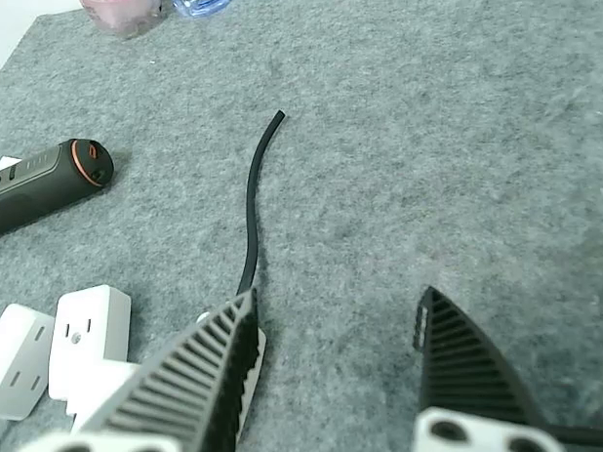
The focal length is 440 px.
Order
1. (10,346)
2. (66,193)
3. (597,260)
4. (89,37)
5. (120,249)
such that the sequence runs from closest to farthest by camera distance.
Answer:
1. (597,260)
2. (10,346)
3. (120,249)
4. (66,193)
5. (89,37)

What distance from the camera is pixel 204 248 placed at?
23.6cm

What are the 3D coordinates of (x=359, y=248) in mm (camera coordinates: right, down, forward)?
(27, 11, 206)

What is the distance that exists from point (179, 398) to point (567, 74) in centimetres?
23.6

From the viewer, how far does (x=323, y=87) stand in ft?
0.908

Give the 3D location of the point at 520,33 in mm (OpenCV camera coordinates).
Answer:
(123, -108, 248)

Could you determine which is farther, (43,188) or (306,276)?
(43,188)

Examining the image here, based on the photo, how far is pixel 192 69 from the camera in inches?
13.24

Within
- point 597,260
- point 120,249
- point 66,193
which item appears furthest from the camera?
point 66,193

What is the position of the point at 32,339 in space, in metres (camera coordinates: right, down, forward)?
(-0.127, 0.053, 0.209)

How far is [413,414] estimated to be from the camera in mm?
162

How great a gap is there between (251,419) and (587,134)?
0.637 feet

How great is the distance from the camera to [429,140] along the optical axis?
22.8 centimetres

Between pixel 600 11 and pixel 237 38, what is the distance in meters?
0.237

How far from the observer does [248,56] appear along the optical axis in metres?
0.323

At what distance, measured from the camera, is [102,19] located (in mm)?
379

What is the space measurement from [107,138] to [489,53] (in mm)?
260

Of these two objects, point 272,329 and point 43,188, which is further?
point 43,188

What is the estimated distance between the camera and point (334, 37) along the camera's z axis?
30.1 cm

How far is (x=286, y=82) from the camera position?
29.1 centimetres

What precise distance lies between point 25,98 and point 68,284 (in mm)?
239

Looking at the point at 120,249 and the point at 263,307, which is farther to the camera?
the point at 120,249

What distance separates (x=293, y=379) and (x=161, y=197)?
0.144m
